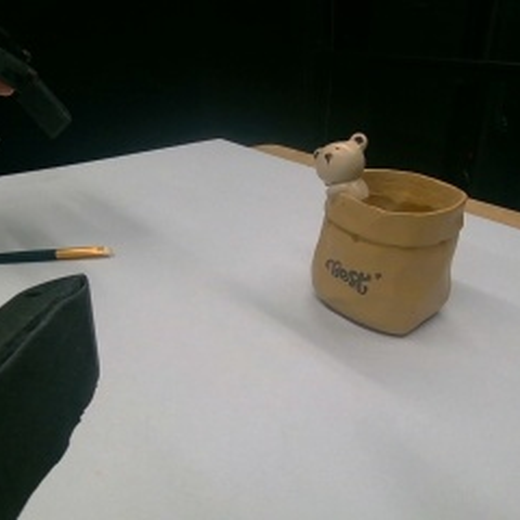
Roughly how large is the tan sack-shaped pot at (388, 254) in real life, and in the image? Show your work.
Physical size ≈ 9.9 cm
Opposite edges: (361, 324), (392, 171)
Apparent size = √((392 − 361)² + (324 − 171)²) = 156 px
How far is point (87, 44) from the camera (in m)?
1.18
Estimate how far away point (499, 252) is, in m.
0.38
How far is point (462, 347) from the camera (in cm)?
26.5
